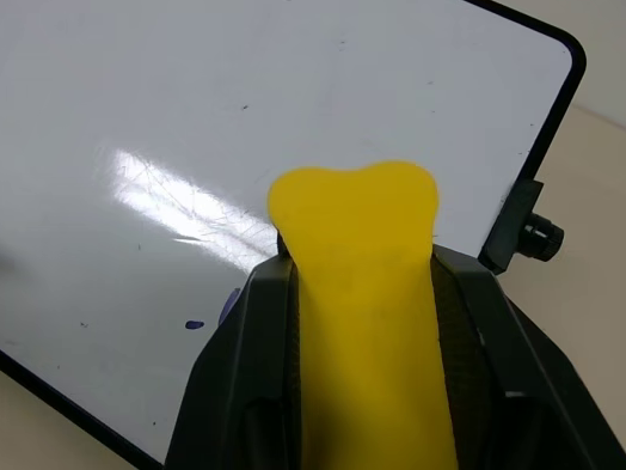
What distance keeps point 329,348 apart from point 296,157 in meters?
0.09

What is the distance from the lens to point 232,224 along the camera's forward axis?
15.2 centimetres

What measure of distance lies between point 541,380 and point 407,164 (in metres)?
0.06

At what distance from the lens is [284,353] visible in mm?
67

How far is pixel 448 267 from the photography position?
0.09 meters

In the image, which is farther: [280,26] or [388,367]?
[280,26]

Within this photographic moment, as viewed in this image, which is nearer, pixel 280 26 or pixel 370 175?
pixel 370 175

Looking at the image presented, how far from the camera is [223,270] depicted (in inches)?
5.81

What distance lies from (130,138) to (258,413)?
0.418 feet

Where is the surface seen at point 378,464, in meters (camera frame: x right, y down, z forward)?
(0.011, 0.039, 0.081)

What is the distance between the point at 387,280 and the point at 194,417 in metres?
0.05

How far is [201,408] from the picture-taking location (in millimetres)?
63

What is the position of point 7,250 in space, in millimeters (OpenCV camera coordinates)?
(-97, 5, 150)

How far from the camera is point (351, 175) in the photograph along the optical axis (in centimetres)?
10.5

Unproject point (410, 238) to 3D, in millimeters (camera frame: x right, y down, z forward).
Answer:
(20, 1, 98)

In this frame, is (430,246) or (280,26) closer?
(430,246)

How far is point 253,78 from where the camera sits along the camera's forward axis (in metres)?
0.17

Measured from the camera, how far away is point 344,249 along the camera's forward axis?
3.82 inches

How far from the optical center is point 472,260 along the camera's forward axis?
0.299ft

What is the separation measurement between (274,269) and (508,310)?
1.62 inches
